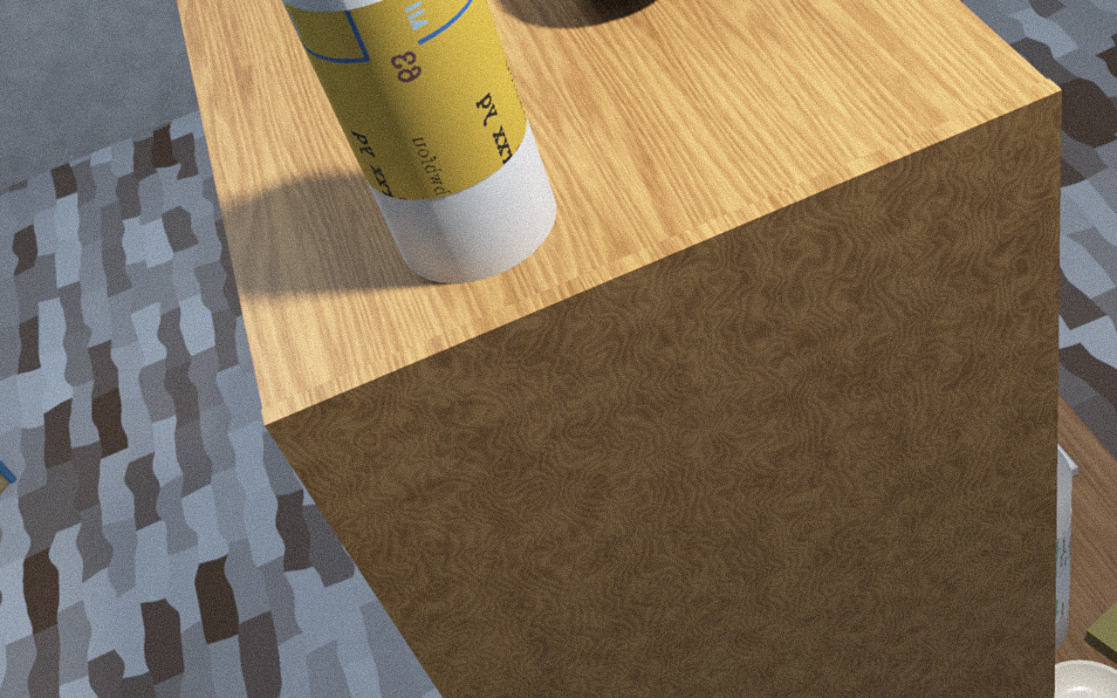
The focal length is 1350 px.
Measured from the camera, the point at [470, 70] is forty-two centimetres away.
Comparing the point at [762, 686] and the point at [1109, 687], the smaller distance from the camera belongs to the point at [762, 686].
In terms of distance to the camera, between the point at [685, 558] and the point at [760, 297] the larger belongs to the point at [685, 558].
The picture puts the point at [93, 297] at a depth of three hundred twenty centimetres.
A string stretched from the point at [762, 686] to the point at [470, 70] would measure thirty-seven centimetres.
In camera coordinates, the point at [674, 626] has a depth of sixty-one centimetres.
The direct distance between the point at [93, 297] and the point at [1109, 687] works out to two hundred seventy centimetres.
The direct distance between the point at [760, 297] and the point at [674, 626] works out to nineteen centimetres.
